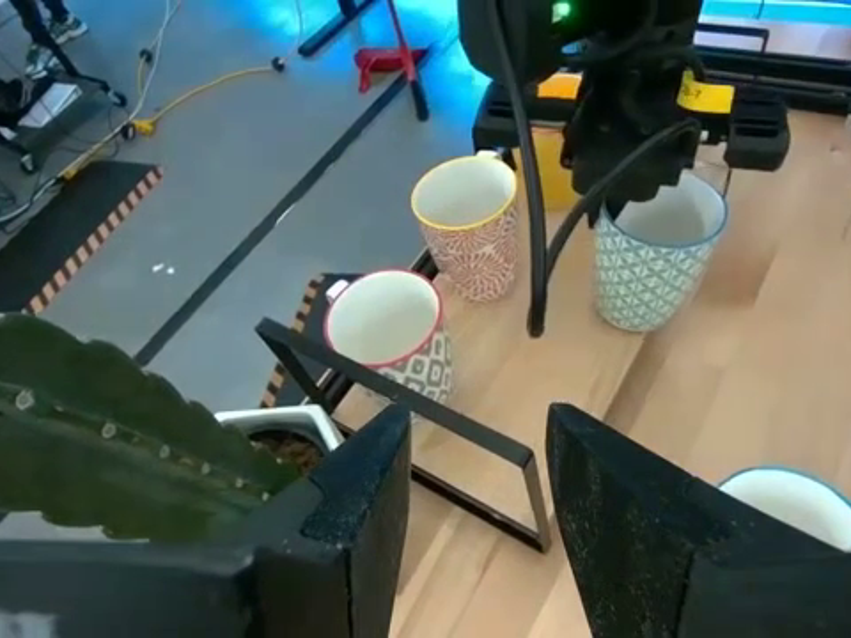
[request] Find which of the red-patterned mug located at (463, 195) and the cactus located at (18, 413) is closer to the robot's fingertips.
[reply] The cactus
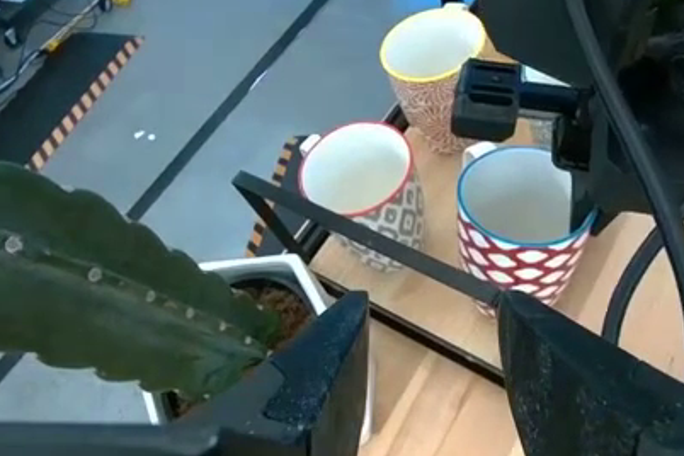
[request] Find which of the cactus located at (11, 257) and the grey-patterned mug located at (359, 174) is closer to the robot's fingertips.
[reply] The cactus
